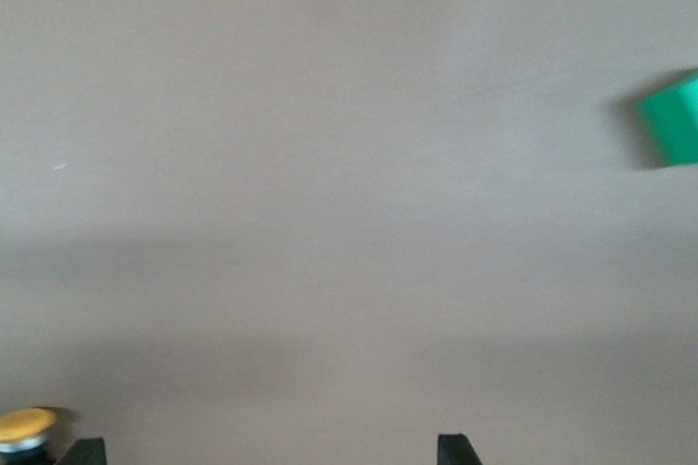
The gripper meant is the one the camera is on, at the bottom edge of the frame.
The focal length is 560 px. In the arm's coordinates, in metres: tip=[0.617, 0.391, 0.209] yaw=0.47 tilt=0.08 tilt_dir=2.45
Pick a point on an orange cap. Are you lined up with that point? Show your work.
Orange cap: at (19, 427)
Spot straight below the gripper: (300, 317)
Error right in the picture ≈ -0.173 m
Error up in the picture ≈ -0.062 m
Picture right, in the arm's axes = (cos(yaw), sin(yaw)) = (cos(0.47), sin(0.47)) = (0.892, 0.453)
Picture up, in the arm's axes = (-sin(yaw), cos(yaw)) = (-0.453, 0.892)
Move = error right × picture right + error up × picture up = -0.173 × (0.892, 0.453) + (-0.062) × (-0.453, 0.892) = (-0.126, -0.134) m
Goal = tip + move = (0.617, 0.391) + (-0.126, -0.134) = (0.491, 0.257) m
Length of the move = √((-0.126)² + (-0.134)²) = 0.184 m
Lined up (within 0.02 m)? 0.184 ≥ 0.02, so no
